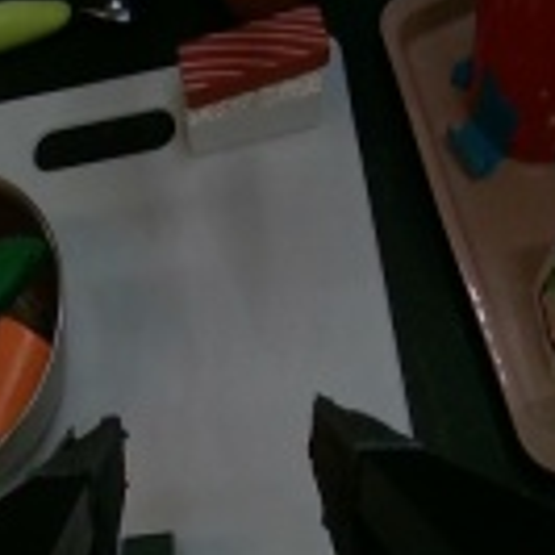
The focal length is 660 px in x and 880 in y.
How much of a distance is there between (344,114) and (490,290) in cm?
11.1

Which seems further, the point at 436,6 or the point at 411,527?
the point at 436,6

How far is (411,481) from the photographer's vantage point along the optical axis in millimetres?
105

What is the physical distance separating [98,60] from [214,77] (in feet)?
0.354

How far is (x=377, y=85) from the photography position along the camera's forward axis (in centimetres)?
39.1

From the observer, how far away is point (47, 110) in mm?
396

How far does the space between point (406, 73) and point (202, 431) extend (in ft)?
0.589

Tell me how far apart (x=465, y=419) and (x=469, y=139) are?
10.6 centimetres

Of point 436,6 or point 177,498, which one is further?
point 436,6

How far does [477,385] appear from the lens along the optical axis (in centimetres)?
32.0

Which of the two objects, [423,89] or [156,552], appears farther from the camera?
[423,89]

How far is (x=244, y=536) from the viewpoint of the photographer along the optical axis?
11.40 inches

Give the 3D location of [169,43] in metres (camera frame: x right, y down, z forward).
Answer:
(-0.068, -0.108, 0.413)

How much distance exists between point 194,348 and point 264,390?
0.040 m

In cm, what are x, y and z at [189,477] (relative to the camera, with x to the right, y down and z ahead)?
(-4.1, 7.0, 30.1)

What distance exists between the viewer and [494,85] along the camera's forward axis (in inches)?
12.92

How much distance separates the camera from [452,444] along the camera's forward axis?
1.012 feet

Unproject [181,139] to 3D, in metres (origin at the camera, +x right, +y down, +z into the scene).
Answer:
(-0.056, -0.059, 0.380)

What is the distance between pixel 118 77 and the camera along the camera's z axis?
1.330 ft

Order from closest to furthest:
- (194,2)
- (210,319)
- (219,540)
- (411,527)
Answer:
(411,527) < (219,540) < (210,319) < (194,2)

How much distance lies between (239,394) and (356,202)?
10.2cm

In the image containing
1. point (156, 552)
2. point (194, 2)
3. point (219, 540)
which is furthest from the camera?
point (194, 2)

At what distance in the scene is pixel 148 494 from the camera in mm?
297
